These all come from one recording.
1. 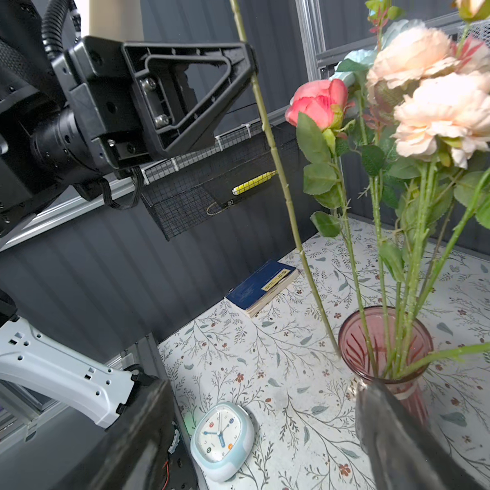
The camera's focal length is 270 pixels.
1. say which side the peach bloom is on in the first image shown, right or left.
Right
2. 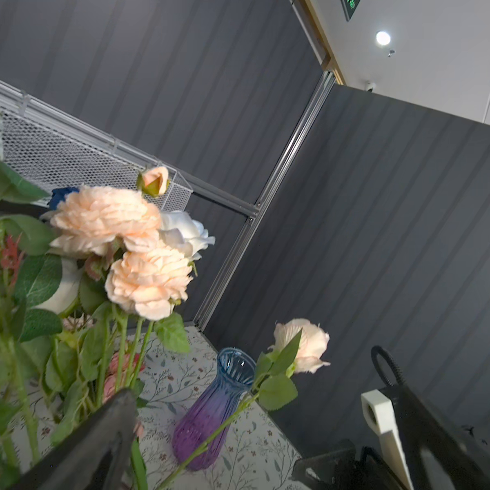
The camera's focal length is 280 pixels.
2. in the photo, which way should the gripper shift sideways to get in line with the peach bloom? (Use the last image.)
Left
